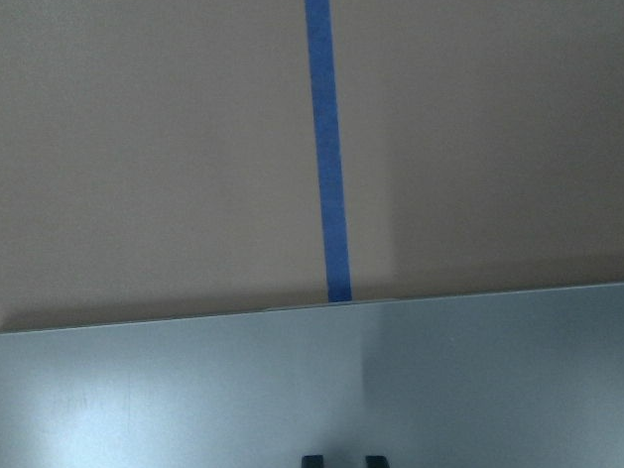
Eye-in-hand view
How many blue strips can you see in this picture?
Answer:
There is one blue strip.
How far does the spot at (x=193, y=391) lie from the point of view of this shot in cm? Answer in a sentence.
Answer:
It's roughly 19.2 cm from the lens.
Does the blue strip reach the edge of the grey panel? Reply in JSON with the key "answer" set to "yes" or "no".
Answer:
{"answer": "yes"}
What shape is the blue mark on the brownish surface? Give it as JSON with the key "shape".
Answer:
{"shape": "long, narrow strip"}
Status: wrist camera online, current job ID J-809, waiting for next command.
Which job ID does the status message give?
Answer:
Job ID J-809
